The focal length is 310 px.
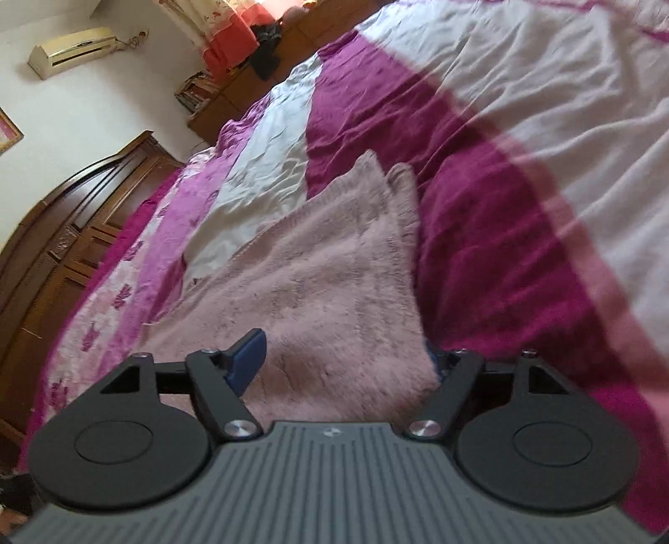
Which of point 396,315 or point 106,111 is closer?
point 396,315

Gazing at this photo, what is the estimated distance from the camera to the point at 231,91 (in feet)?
6.808

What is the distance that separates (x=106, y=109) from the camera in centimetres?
156.3

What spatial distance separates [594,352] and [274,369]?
161 millimetres

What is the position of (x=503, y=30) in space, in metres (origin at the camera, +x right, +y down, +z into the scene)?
(0.192, -0.261, 0.240)

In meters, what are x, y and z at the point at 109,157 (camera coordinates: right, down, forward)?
(-1.334, -0.621, 1.441)

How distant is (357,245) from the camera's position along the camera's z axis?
0.707ft

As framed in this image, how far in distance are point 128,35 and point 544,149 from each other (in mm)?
3302

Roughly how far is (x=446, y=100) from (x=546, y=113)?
0.382 ft

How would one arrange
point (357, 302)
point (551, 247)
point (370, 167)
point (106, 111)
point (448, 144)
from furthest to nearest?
point (106, 111)
point (370, 167)
point (448, 144)
point (357, 302)
point (551, 247)

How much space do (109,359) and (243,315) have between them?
1.926 feet

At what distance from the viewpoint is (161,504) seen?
0.108 ft

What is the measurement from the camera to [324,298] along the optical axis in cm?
19.6

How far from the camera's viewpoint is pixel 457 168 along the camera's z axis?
0.190 metres

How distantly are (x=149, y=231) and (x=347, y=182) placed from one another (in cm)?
103.4

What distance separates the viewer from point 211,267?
1.411 ft

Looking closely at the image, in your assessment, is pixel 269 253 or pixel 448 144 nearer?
pixel 448 144

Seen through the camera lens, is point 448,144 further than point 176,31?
No

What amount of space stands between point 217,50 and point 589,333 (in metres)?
2.717

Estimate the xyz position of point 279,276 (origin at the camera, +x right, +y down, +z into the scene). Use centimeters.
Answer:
(-4.4, 1.2, 25.2)

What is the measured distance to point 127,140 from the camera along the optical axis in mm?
1661

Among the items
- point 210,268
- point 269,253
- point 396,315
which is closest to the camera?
point 396,315

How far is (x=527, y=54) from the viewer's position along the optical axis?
19.0cm
